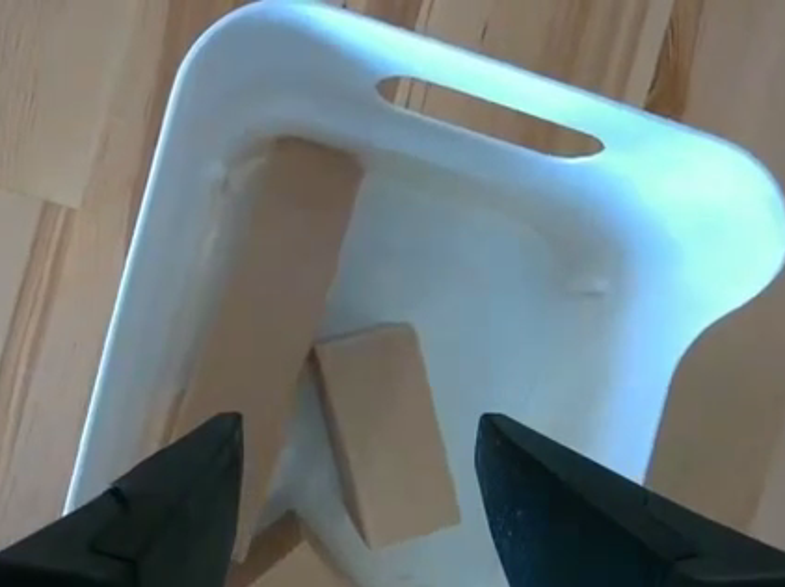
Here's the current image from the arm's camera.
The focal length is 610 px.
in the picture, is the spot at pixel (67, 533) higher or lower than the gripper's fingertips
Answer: Lower.
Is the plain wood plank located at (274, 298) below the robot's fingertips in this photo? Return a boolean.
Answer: False.
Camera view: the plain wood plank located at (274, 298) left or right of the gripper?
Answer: Left.
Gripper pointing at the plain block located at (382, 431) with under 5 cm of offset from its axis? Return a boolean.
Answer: True
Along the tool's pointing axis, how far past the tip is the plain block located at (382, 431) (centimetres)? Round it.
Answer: 6 cm.
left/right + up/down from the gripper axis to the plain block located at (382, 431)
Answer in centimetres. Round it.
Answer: Right 1 cm, then down 3 cm.
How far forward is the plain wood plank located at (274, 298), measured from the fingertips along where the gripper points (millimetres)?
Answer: 72 mm.
